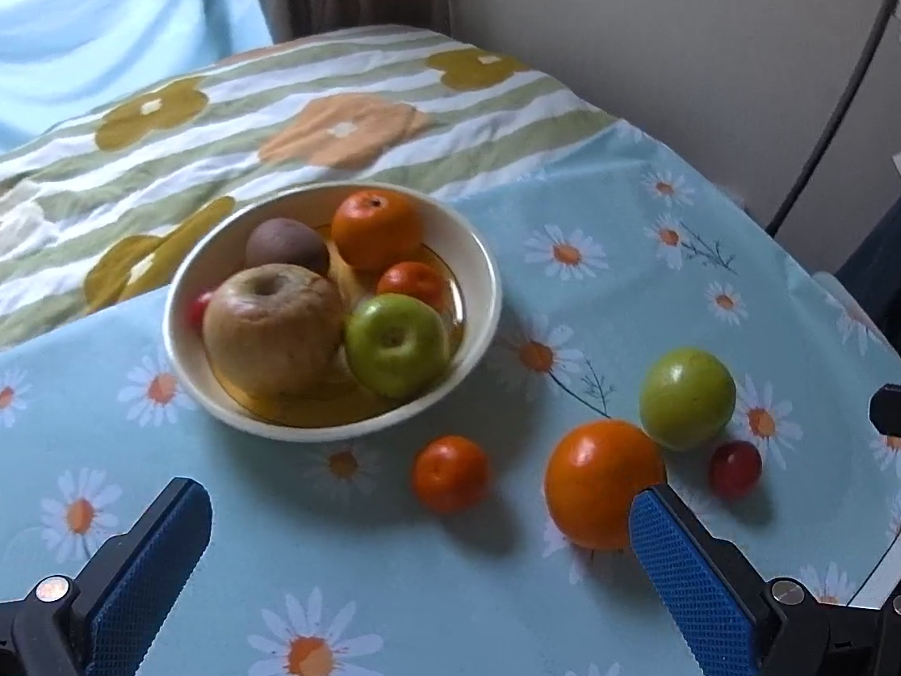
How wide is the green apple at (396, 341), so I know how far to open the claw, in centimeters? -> 5.0 cm
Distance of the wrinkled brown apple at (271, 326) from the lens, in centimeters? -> 21.7 cm
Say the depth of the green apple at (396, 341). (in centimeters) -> 23.4 cm
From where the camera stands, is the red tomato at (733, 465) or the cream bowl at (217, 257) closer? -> the red tomato
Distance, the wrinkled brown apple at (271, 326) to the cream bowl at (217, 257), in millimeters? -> 124 mm
